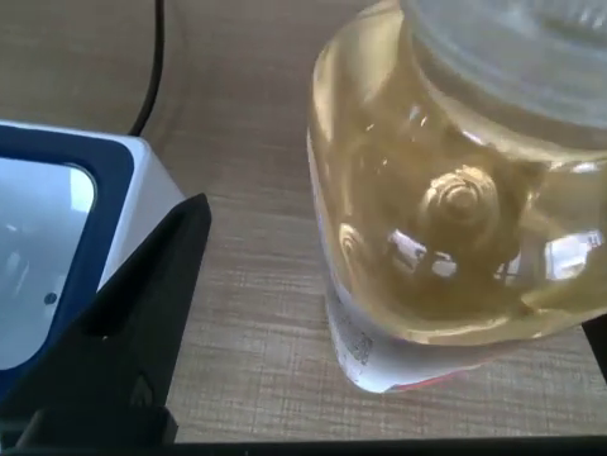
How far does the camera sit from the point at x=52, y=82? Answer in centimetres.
25.0 cm

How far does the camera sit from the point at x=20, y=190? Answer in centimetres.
14.4 cm

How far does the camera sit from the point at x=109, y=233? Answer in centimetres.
13.0 cm

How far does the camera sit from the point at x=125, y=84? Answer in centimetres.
25.0 cm

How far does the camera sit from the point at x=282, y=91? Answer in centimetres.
24.6 cm

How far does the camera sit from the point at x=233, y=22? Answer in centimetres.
27.5 cm

